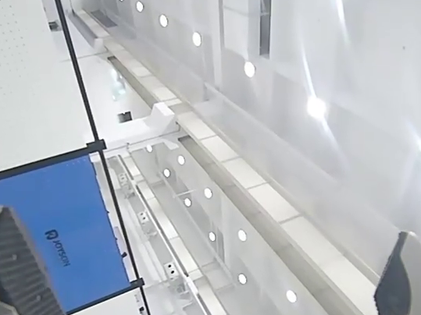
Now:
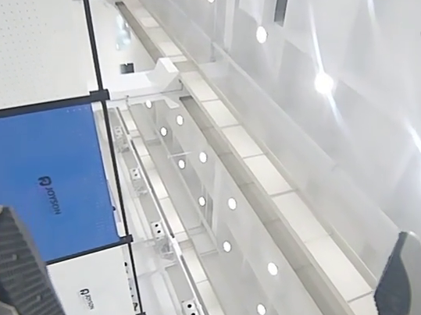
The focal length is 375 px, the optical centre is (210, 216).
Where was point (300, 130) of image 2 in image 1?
[299, 155]
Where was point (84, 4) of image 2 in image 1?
[73, 63]
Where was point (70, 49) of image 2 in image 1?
[65, 106]
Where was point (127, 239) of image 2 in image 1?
[139, 283]
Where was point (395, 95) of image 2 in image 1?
[387, 109]
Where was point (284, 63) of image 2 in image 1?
[275, 93]
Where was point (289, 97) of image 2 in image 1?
[284, 124]
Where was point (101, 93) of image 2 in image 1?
[97, 143]
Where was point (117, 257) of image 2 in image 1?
[131, 302]
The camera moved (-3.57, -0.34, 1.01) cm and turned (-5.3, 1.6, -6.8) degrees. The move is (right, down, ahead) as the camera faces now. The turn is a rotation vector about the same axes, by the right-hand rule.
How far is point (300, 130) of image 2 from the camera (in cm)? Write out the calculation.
Same point in image 1: (299, 155)
Lens distortion: small
With the camera's turn undone = (299, 155) rotated by (5.3, -1.6, 6.8) degrees = (298, 130)
Parallax in x = 298 - 300 = -2 px, too small to triangulate
Depth by eye ~ 855.7 cm
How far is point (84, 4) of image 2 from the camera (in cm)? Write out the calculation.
Same point in image 1: (73, 63)
Lens distortion: too large to triangulate
Depth by eye ~ 203.9 cm
